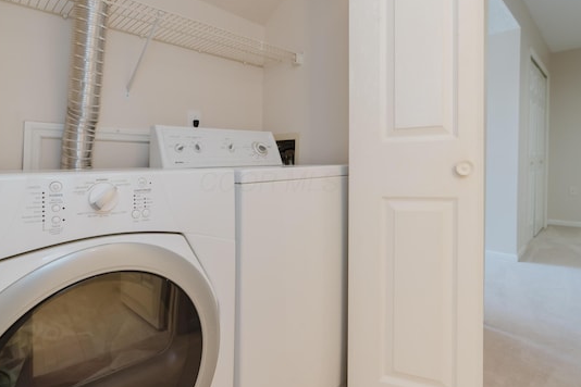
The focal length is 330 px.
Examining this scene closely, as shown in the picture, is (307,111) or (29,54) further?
(307,111)

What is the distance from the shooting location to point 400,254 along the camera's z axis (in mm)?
1205

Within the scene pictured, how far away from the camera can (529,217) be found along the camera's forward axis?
12.5ft

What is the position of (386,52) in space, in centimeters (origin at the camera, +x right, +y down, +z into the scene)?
(34, -50, 118)

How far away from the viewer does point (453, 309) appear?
115 cm

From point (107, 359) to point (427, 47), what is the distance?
1.29 meters

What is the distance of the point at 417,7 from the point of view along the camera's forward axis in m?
1.12

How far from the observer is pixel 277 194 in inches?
41.6

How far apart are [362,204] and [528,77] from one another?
10.8 ft

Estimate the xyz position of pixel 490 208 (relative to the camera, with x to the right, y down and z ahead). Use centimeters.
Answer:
(191, 14, 334)

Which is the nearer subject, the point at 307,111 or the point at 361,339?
the point at 361,339

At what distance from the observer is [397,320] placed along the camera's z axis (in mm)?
1219

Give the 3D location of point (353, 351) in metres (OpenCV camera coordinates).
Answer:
(0.23, 0.59, 1.28)

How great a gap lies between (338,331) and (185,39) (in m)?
1.46

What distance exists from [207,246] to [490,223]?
3.28 meters

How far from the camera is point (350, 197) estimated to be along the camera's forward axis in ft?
4.17

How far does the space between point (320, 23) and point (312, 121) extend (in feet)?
1.70

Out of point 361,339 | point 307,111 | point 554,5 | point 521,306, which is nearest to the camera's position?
point 361,339

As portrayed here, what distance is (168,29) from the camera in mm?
1440

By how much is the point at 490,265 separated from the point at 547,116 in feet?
8.99

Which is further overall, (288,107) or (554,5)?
(554,5)

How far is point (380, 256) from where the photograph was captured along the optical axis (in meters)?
1.23

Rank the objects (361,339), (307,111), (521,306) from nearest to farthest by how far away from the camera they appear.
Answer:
1. (361,339)
2. (307,111)
3. (521,306)
